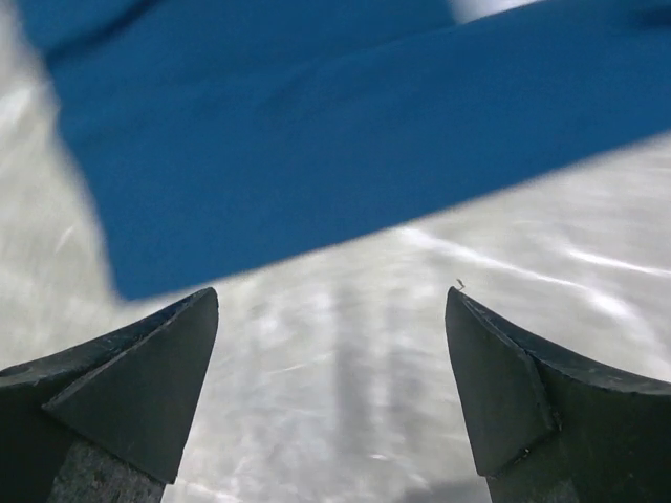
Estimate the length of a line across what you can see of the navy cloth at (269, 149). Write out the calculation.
True size ≈ 33.7 cm
Edge pixels: (70, 149), (607, 149)
Apparent size = 607 - 70 = 537 px
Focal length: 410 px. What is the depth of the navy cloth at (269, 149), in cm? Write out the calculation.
Depth = focal length · true size / apparent size = 410 · 33.7 / 537 = 25.7 cm
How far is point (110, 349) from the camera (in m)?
0.09
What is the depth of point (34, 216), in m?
0.27
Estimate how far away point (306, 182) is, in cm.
26.1
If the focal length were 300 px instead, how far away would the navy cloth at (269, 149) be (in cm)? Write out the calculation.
Depth = focal length · true size / apparent size = 300 · 33.7 / 537 = 18.8 cm
